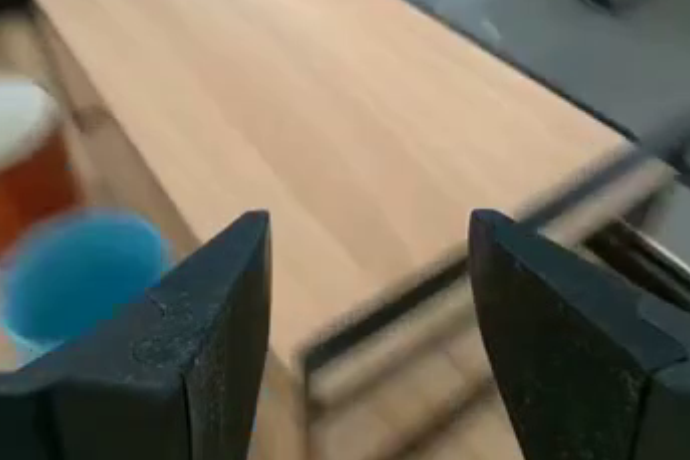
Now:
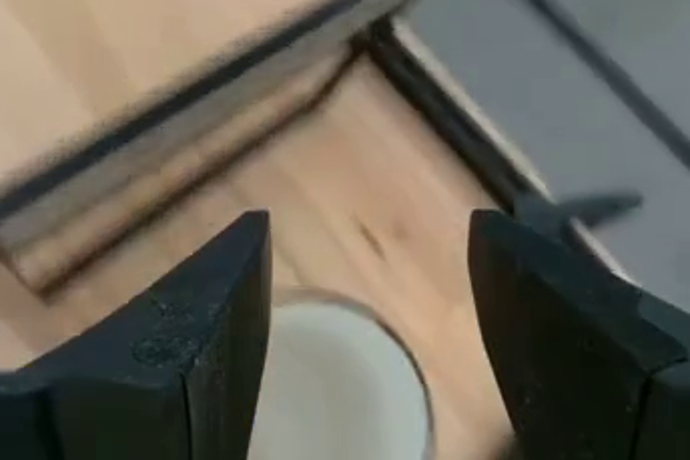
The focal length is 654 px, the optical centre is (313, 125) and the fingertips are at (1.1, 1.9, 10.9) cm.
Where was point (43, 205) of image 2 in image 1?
[343, 368]
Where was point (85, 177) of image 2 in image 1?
[376, 346]
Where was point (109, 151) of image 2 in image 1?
[396, 316]
